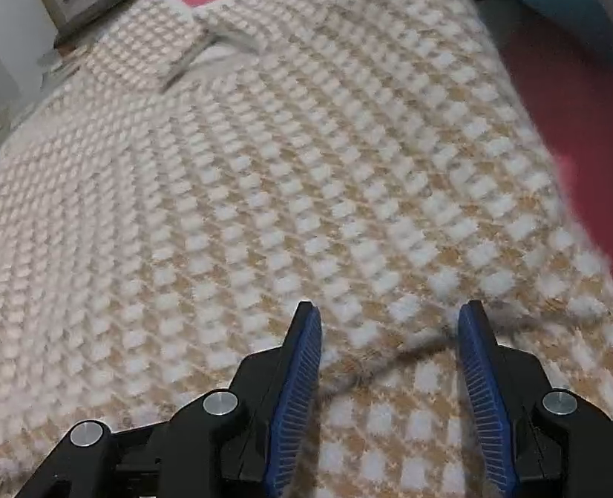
Question: I need the actual distance from the spot at (368, 211) to the spot at (586, 280), not the on-screen one. (in m) Round it. Just the number.
Answer: 0.07

Question: Guess how far the spot at (467, 127) is from the lens. (in m) Round it. Just the number.
Answer: 0.14

Question: Can you tell how far the spot at (138, 119) is from the camera? (in m) Round it. Just the number.
Answer: 0.26

Question: I want the one farther from the camera, the spot at (193, 36) or the spot at (368, 211).
Answer: spot at (193, 36)

Question: What's the range from the camera to the spot at (586, 280)? (in m) Round it. Just the number.
Answer: 0.11

Question: What's the range from the camera to the spot at (231, 490)? (in m) Round it. Just the number.
Answer: 0.07

